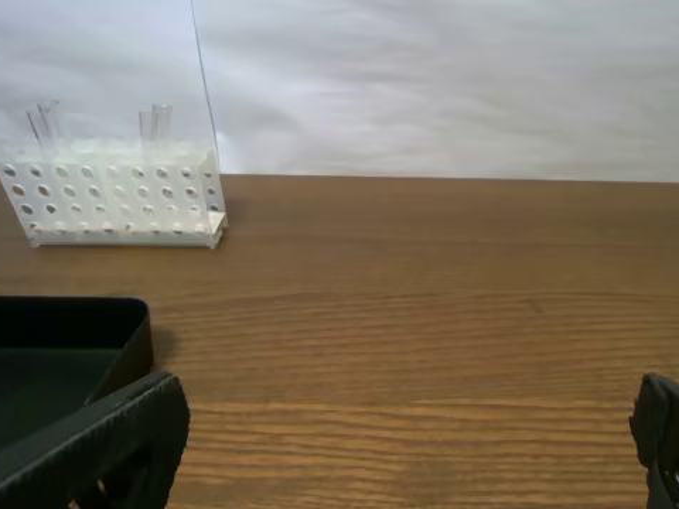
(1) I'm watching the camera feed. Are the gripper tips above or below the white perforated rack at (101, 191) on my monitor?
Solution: Below
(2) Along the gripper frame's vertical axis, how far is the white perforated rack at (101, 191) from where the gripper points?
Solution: Down 7.4 cm
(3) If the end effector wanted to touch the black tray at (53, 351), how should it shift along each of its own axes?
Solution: Left 26.0 cm; down 14.2 cm; forward 18.2 cm
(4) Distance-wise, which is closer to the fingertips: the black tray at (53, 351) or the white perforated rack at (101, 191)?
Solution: The black tray
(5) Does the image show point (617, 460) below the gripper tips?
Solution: Yes
